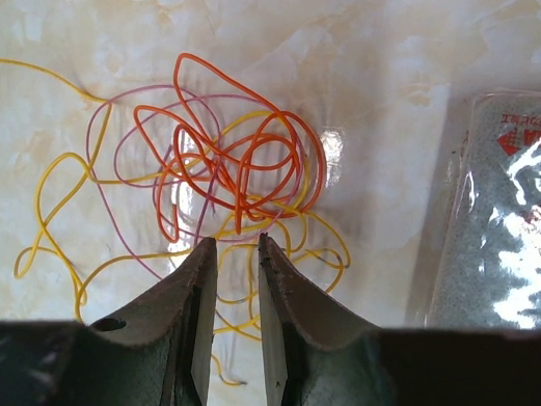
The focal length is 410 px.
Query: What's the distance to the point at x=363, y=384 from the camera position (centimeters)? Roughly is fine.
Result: The depth is 4 cm.
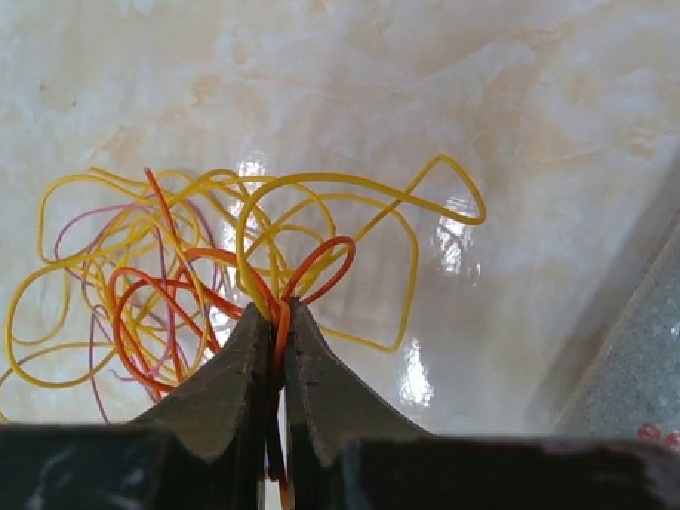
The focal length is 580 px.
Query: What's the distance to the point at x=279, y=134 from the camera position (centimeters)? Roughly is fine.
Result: The depth is 23 cm.
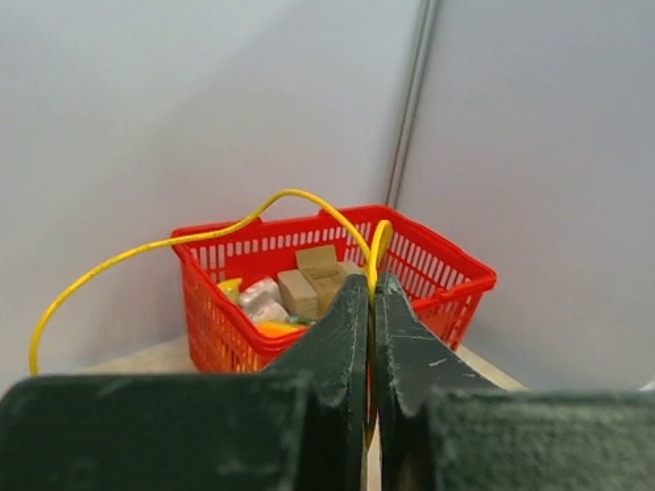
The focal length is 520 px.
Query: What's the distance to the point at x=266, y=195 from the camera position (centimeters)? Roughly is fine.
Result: The depth is 99 cm.
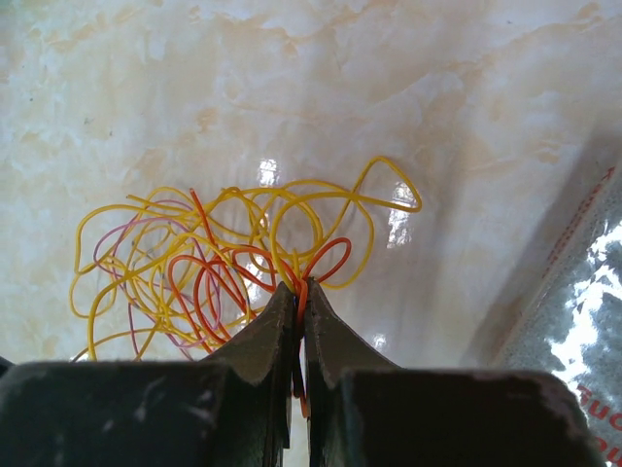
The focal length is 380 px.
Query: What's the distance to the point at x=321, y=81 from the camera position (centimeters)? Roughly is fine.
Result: The depth is 18 cm.
